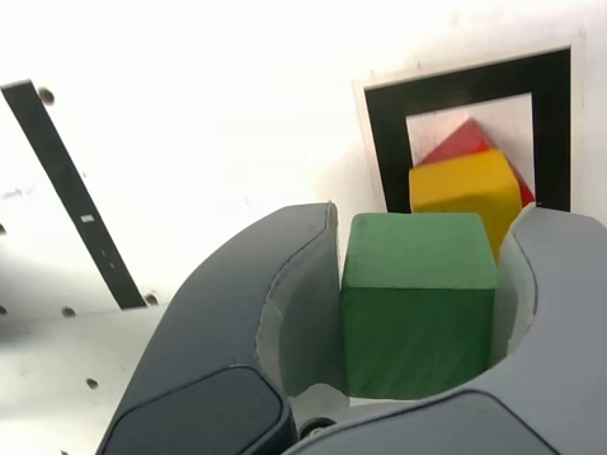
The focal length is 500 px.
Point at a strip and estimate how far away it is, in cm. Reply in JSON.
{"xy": [23, 99], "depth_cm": 26.6}
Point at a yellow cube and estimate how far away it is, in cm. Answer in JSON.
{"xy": [476, 182], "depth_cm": 18.9}
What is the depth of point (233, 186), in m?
0.280
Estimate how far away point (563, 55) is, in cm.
22.9
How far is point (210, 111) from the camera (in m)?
0.259
